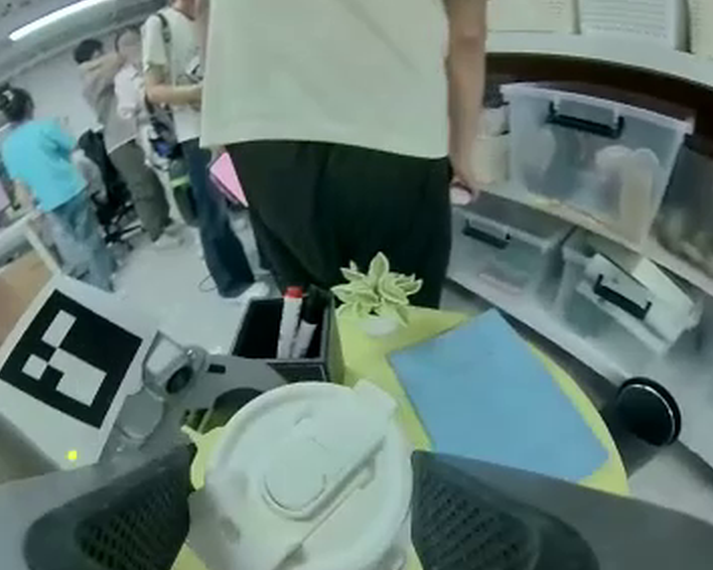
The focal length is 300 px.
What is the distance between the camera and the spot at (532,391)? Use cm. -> 30.9
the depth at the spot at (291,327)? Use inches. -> 11.5
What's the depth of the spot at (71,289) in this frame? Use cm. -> 11.1
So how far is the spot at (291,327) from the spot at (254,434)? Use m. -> 0.185
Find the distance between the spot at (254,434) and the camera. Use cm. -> 10.9
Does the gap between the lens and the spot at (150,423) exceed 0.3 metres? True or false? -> false
